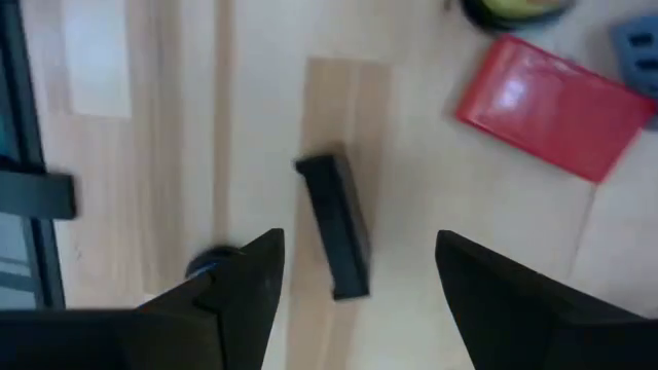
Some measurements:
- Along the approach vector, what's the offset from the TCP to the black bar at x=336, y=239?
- 18 millimeters along the approach axis.
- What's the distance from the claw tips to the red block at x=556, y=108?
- roughly 88 millimeters
